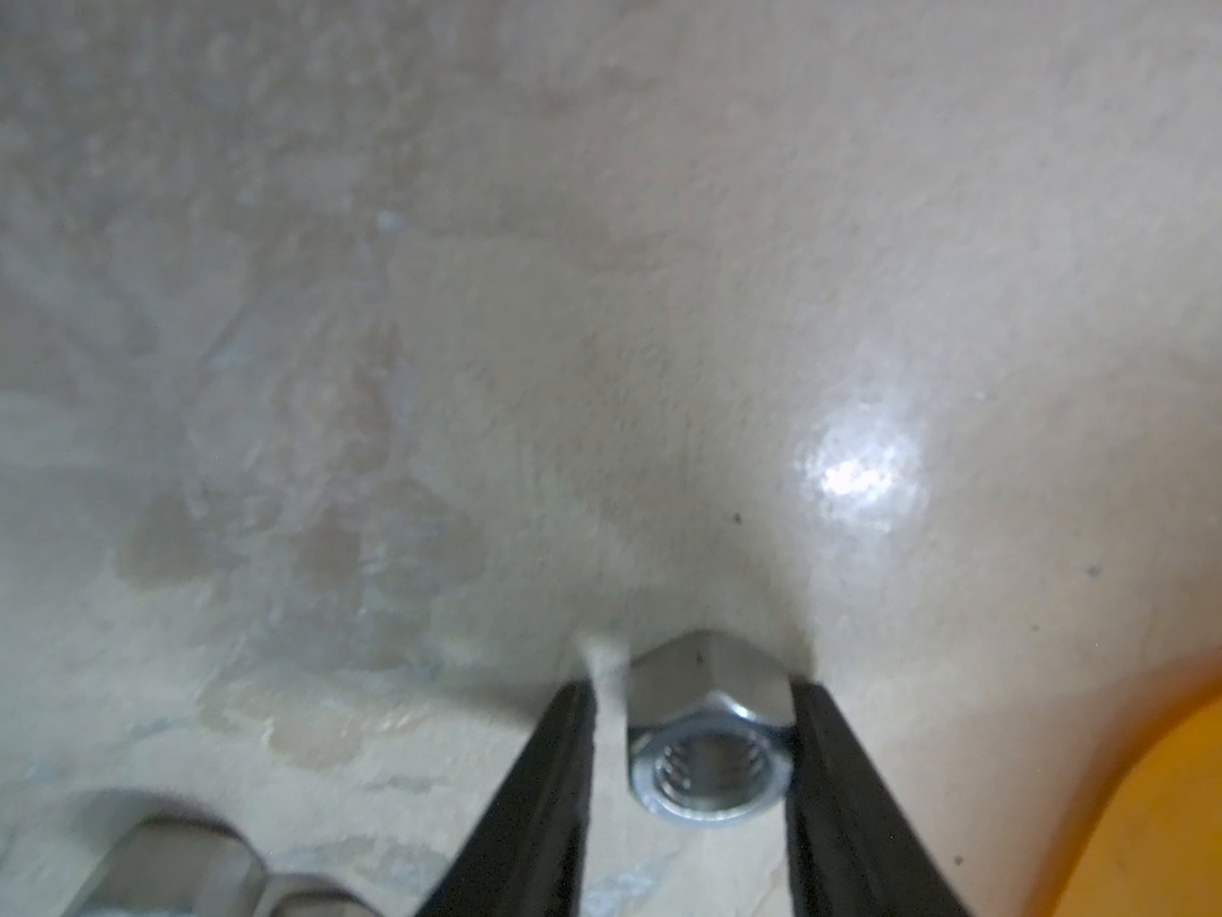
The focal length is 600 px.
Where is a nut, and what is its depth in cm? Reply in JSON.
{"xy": [709, 689], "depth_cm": 8.0}
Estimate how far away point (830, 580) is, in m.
0.086
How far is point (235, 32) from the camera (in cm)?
5.6
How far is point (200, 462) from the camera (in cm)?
7.4
